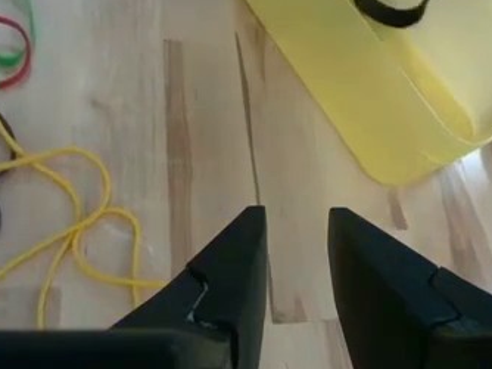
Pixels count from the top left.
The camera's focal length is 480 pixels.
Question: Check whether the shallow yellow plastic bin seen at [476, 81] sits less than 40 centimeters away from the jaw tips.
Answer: yes

